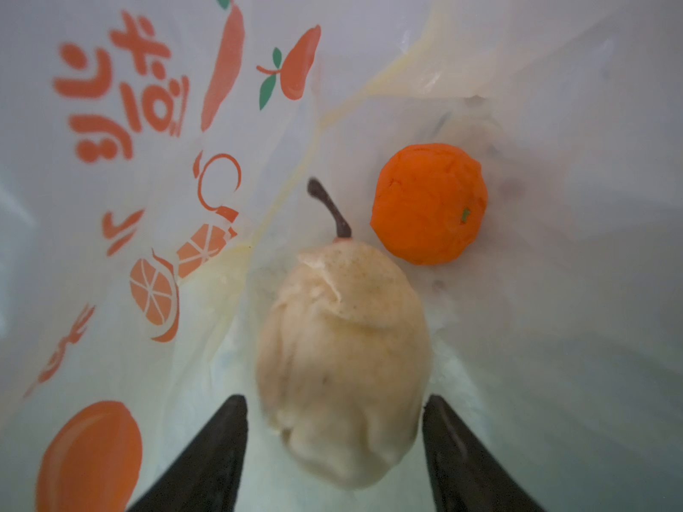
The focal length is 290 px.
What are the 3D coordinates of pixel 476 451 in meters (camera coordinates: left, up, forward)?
(-0.032, -0.044, 0.070)

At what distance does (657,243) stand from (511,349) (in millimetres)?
88

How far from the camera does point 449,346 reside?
0.188 m

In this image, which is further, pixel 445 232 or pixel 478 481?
pixel 445 232

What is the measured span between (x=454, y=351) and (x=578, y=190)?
0.117m

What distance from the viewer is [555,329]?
0.163 m

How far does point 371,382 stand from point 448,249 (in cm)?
9.7

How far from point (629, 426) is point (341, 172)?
23.8 centimetres

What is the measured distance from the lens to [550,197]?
7.00 inches

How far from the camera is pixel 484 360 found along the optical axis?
0.177 meters

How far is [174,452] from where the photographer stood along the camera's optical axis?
205 millimetres

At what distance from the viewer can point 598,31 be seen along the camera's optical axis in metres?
0.182

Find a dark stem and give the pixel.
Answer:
(329, 203)

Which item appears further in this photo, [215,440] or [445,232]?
[445,232]

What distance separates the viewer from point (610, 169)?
0.166 m

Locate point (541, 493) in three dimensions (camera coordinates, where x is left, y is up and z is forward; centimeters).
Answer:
(-10.3, -11.4, 15.2)

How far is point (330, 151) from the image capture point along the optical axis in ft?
0.911

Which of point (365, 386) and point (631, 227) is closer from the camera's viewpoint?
point (365, 386)
